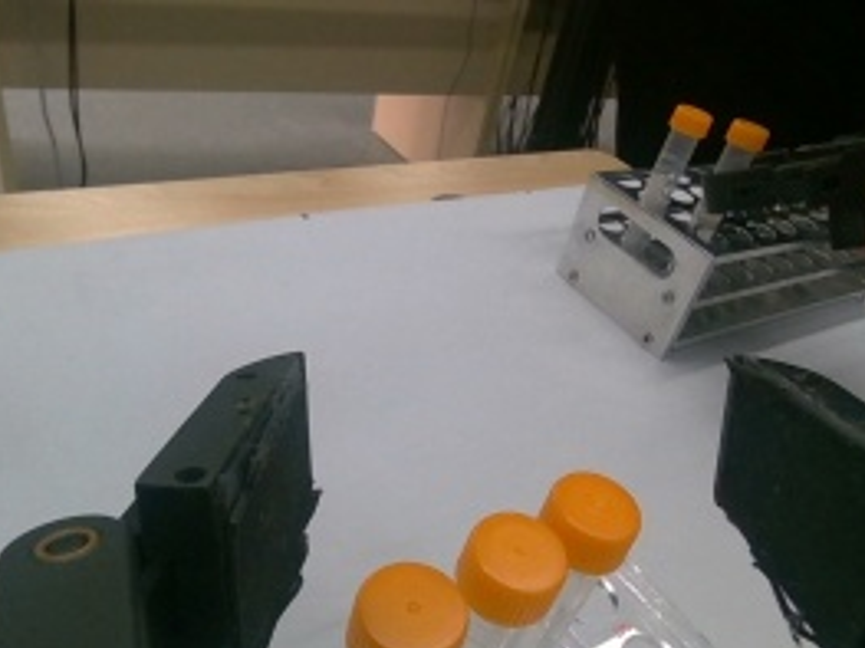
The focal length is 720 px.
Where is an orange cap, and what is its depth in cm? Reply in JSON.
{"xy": [514, 567], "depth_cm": 13.8}
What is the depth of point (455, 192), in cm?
60.1
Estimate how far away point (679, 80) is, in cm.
138.6
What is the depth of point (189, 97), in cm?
232.8
